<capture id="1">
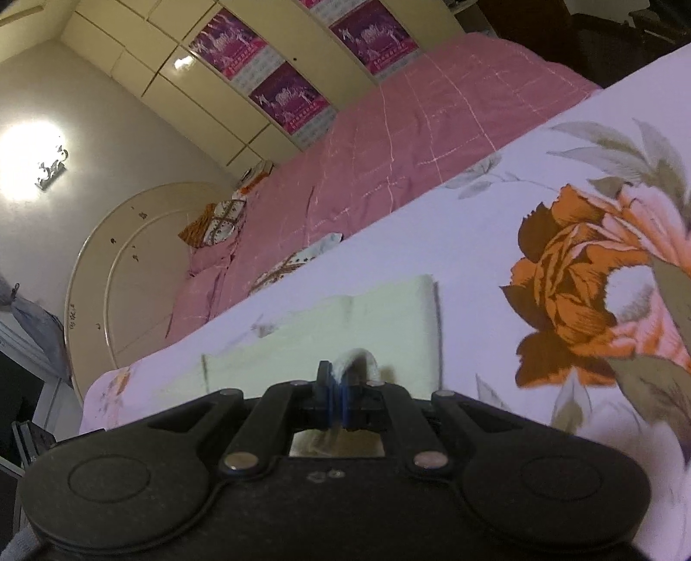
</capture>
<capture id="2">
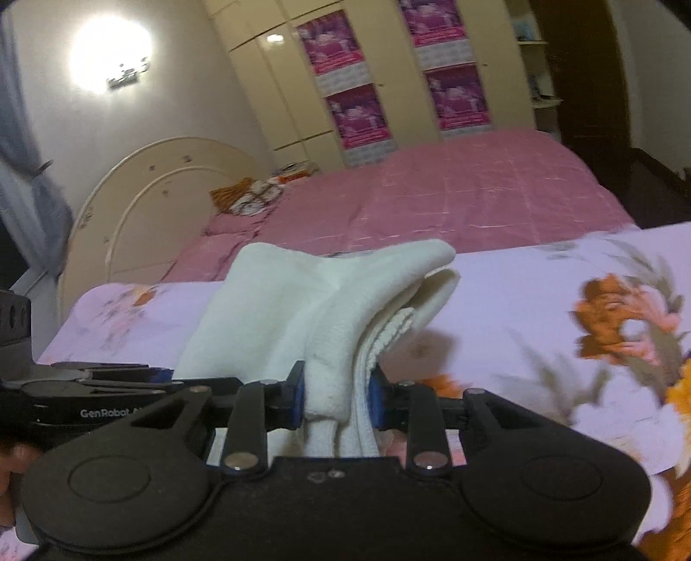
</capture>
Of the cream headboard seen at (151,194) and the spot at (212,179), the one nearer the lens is the cream headboard seen at (151,194).
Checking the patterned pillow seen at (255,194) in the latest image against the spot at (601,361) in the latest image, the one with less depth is the spot at (601,361) in the latest image.
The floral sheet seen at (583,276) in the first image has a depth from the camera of twelve centimetres.
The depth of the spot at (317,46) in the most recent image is one hundred seventy-one centimetres.
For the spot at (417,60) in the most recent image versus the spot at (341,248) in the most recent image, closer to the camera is the spot at (341,248) in the most recent image.
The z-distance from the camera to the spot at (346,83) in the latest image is one hundred eighty-seven centimetres.
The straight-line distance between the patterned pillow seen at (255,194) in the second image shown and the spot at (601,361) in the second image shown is one hundred eighty centimetres.
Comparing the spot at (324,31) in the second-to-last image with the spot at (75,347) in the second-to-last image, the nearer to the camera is the spot at (75,347) in the second-to-last image.
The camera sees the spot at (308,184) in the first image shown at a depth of one hundred thirty centimetres.
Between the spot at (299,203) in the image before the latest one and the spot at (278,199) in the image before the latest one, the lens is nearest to the spot at (299,203) in the image before the latest one.
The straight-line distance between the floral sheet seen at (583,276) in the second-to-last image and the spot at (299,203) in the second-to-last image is one hundred twenty centimetres.
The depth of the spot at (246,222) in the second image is one hundred fifty-seven centimetres.
